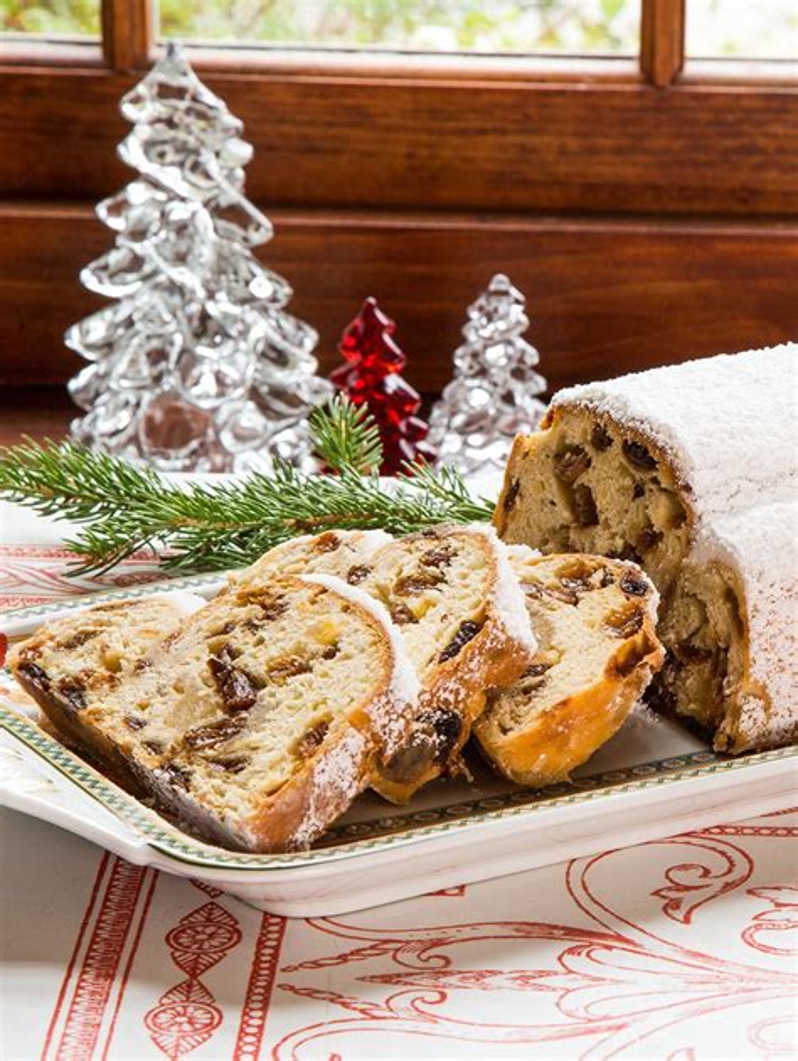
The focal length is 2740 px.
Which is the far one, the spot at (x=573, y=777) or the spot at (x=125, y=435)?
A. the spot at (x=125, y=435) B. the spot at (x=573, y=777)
A.
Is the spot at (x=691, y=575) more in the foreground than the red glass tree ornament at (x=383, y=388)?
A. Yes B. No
A.
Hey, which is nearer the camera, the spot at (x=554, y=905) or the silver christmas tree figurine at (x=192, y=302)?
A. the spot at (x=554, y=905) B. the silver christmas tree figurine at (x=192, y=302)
A.
